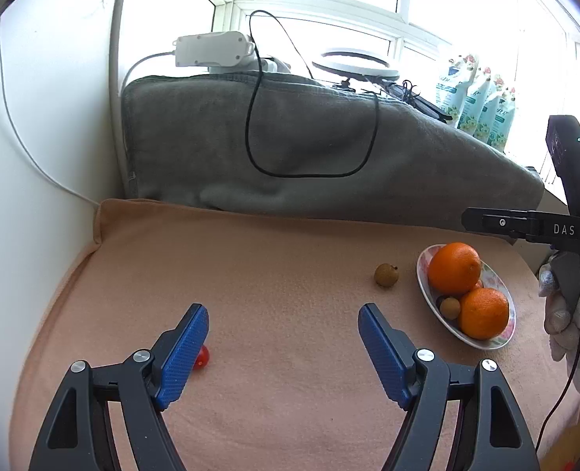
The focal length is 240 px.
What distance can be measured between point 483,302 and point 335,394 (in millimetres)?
179

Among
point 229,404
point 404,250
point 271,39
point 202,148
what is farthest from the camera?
point 271,39

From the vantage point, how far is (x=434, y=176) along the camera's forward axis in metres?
0.298

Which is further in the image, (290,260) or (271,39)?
(271,39)

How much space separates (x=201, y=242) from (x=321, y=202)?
161 mm

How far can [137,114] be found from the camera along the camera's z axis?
0.796ft

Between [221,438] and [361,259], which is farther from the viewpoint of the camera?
[361,259]

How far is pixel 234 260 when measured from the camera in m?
0.276

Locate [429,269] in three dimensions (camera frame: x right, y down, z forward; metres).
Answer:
(0.171, 0.040, 0.257)

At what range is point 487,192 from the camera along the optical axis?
327mm

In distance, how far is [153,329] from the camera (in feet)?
0.614

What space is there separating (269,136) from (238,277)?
0.166 meters

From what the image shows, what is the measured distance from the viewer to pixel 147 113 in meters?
0.246

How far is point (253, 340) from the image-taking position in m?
0.201

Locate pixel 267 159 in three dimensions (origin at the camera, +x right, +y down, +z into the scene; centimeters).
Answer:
(-2.8, -9.3, 28.6)

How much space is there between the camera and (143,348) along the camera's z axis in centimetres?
17.3

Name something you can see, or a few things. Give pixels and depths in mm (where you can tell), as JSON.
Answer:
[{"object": "white wall", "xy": [32, 177]}, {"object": "peach blanket", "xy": [288, 264], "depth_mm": 282}, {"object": "cherry tomato", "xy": [201, 356]}]

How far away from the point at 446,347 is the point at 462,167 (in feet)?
0.866
